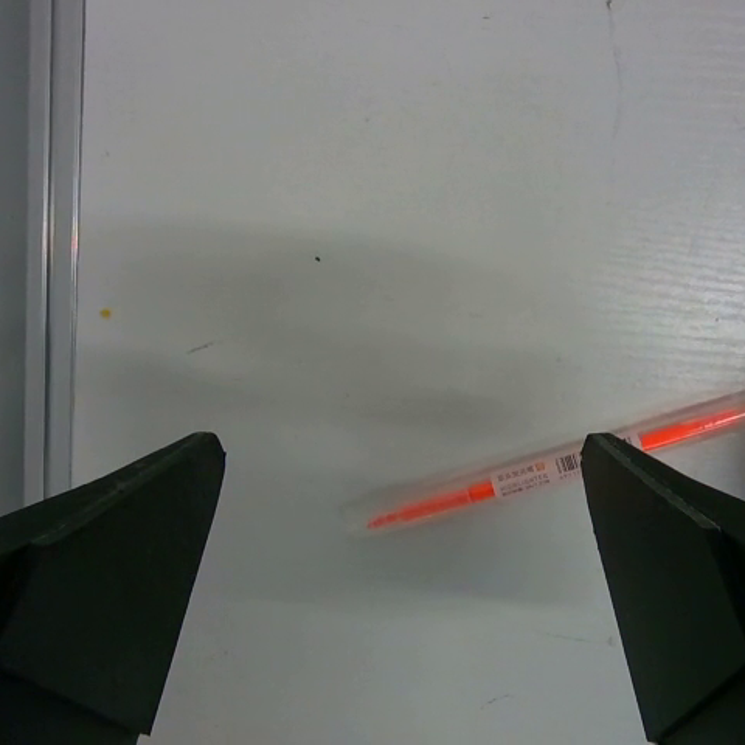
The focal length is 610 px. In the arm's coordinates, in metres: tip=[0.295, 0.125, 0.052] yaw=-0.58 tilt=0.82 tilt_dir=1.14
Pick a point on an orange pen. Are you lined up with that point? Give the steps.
Orange pen: pixel (554, 466)
Spot straight below the gripper: (432, 417)
Error right in the picture ≈ 0.041 m
Error up in the picture ≈ -0.015 m
Picture right, in the arm's axes = (cos(yaw), sin(yaw)) = (cos(-0.58), sin(-0.58)) = (0.836, -0.548)
Picture up, in the arm's axes = (-sin(yaw), cos(yaw)) = (0.548, 0.836)
Move = error right · picture right + error up · picture up = 0.041 · (0.836, -0.548) + (-0.015) · (0.548, 0.836) = (0.026, -0.035) m
Goal = tip + move = (0.295, 0.125) + (0.026, -0.035) = (0.321, 0.090) m
Length of the move = √(0.026² + (-0.035)²) = 0.044 m
Lined up (within 0.02 m)? 0.044 ≥ 0.02, so no
